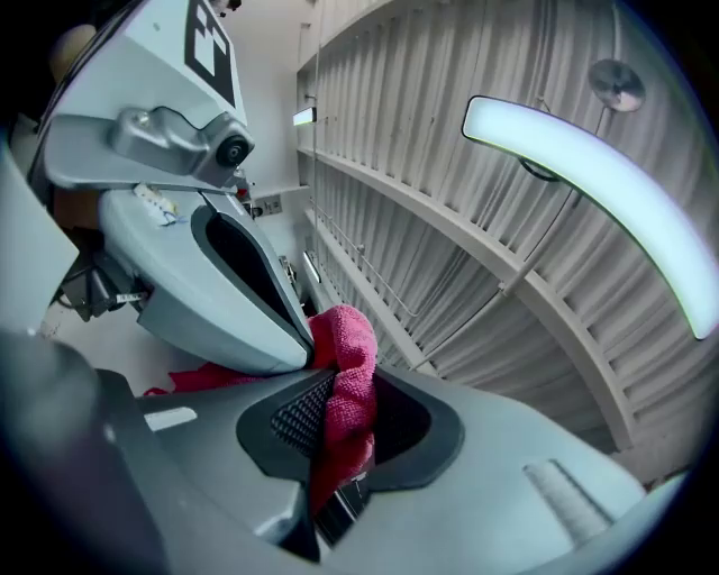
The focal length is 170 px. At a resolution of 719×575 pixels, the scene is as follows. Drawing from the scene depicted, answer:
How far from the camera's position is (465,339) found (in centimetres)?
124.1

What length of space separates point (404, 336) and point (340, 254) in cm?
167.4

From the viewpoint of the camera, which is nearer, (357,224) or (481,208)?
(481,208)

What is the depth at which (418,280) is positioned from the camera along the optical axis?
1.553 m

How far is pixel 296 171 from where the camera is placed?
3.233m

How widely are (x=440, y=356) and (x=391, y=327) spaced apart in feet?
2.200

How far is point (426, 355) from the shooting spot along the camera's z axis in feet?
5.751

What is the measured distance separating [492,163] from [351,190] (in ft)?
5.728

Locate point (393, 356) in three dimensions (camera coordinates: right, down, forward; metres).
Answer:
(0.531, 1.117, 2.443)

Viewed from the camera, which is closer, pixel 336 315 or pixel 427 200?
pixel 336 315

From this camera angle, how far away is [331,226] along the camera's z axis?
3053 millimetres

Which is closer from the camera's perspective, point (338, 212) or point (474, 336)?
point (474, 336)

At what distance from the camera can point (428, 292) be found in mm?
1470

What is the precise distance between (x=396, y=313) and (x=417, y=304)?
466mm

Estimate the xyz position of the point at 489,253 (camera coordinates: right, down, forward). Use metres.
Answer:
(0.687, -0.158, 0.762)

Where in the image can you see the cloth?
(348, 388)

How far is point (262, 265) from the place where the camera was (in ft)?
0.274

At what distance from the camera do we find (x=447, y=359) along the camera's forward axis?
1.482 meters
